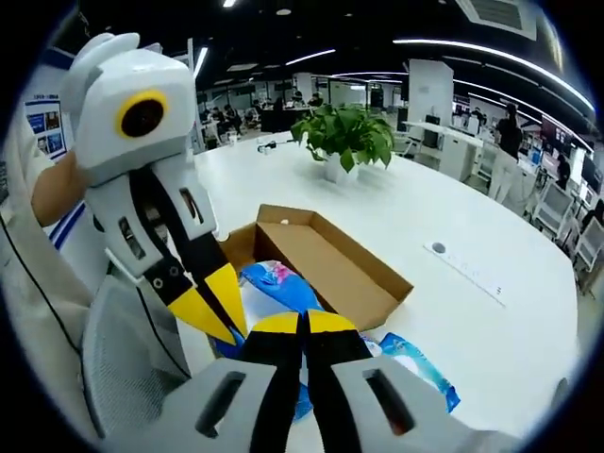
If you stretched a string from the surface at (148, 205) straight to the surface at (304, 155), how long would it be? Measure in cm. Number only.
103.6

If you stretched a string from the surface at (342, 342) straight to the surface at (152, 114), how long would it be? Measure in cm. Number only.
13.2

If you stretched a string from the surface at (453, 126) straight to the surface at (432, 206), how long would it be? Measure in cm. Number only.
509.1

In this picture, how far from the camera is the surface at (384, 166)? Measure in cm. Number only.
87.7

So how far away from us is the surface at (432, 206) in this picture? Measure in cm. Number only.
57.9

